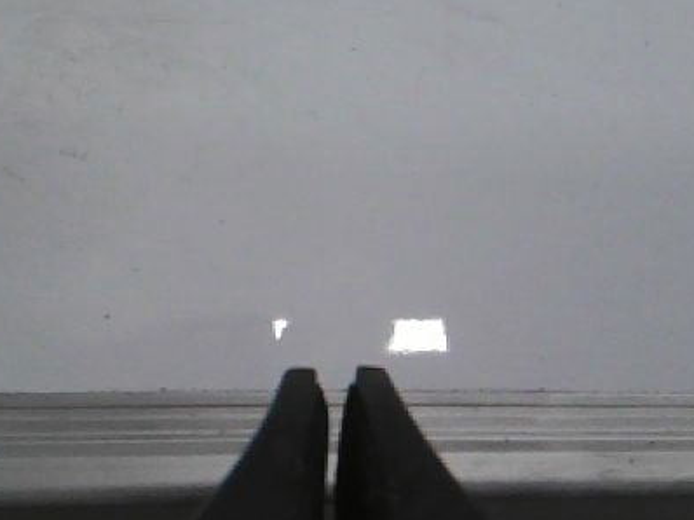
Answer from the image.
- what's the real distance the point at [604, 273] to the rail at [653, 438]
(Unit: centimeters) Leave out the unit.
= 3.6
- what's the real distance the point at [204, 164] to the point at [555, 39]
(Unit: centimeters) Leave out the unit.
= 8.5
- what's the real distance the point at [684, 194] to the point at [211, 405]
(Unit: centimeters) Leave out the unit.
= 11.5
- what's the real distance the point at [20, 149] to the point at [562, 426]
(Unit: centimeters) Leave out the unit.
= 12.6
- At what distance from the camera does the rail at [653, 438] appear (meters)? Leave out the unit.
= 0.183
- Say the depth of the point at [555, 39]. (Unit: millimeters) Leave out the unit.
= 195
